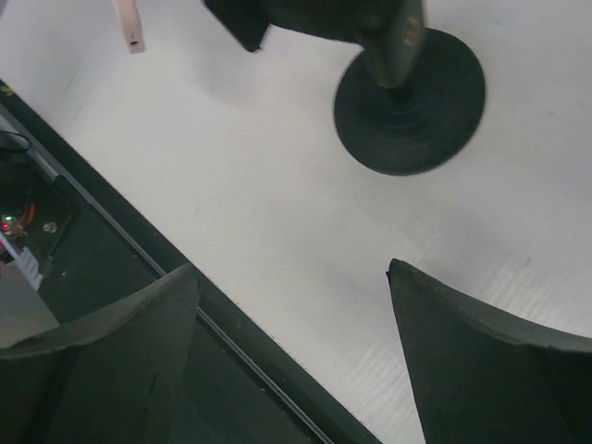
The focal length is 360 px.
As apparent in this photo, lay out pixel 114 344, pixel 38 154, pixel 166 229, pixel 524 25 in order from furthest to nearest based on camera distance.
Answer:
1. pixel 38 154
2. pixel 166 229
3. pixel 524 25
4. pixel 114 344

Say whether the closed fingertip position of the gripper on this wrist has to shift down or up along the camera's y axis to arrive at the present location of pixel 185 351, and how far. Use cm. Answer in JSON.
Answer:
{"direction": "down", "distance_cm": 2.8}

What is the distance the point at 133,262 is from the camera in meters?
0.373

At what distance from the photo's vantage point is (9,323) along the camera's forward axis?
0.452 meters

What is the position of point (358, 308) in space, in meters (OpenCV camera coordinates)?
(0.047, 0.063, 0.279)

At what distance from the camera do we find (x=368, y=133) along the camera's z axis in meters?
0.271

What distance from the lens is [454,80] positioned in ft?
0.815

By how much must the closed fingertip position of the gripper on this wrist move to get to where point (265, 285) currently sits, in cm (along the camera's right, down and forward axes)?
(-2.6, 3.3, 16.3)

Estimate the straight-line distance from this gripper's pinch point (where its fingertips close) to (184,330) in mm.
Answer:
48

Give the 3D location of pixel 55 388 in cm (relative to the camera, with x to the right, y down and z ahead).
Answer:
(-4.2, 2.8, 6.2)

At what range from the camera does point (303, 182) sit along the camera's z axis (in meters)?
0.306

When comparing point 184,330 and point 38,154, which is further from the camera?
point 38,154

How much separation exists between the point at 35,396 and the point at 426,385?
0.320ft

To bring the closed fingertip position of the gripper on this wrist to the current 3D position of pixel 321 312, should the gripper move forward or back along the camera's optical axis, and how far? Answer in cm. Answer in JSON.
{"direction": "forward", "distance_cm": 14.2}

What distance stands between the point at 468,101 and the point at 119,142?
351mm

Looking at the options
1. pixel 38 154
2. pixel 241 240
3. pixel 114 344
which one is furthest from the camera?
pixel 38 154

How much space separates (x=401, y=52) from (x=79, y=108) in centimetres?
44.6

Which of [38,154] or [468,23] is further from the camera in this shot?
[38,154]

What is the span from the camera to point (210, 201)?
343 millimetres

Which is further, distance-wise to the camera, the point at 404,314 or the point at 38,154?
the point at 38,154

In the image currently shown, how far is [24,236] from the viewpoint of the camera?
44.4 cm

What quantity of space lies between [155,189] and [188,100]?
96mm

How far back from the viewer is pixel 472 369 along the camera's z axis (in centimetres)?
8.0

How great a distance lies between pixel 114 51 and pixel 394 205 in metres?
0.372

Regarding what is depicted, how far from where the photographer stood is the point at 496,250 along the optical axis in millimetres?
245

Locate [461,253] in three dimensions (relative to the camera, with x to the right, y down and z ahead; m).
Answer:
(0.116, 0.019, 0.254)
